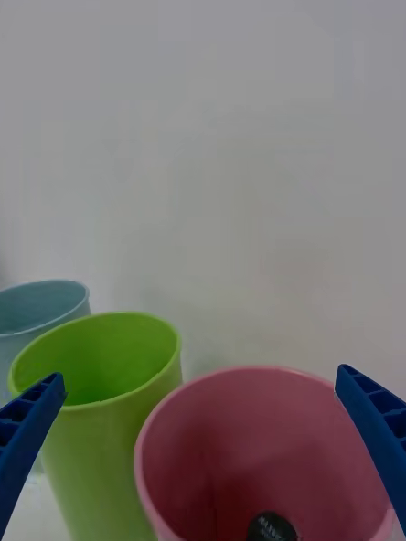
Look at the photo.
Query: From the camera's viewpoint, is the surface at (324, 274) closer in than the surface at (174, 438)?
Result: No
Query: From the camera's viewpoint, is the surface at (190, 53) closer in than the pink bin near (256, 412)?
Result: No
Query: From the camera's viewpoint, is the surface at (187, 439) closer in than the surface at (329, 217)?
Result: Yes
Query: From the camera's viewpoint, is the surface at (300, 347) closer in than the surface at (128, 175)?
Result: Yes
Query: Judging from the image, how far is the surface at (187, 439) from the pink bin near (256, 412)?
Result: Approx. 6.4 cm
